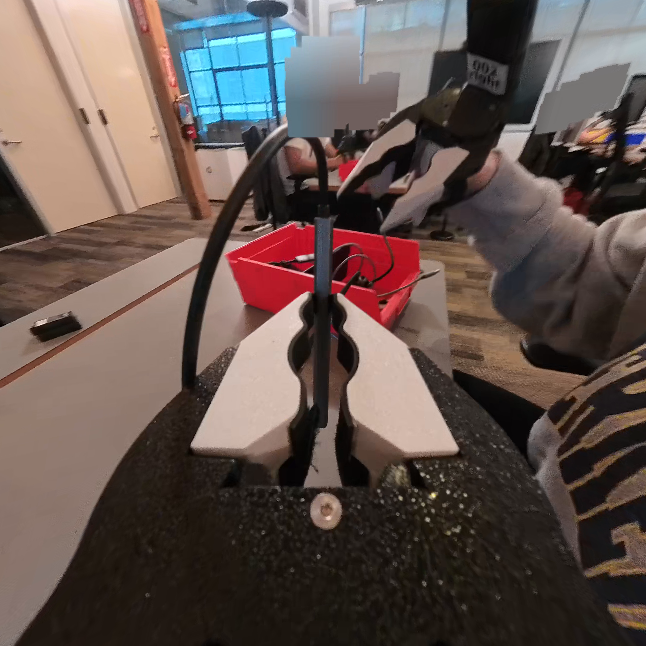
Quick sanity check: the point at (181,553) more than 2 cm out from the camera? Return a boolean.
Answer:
True
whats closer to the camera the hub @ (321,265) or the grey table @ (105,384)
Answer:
The hub.
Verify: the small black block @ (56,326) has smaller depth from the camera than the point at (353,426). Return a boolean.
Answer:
False
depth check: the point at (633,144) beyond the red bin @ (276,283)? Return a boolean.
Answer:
True
